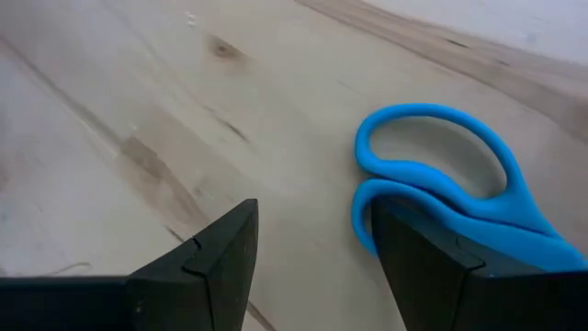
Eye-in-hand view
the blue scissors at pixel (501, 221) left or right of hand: right
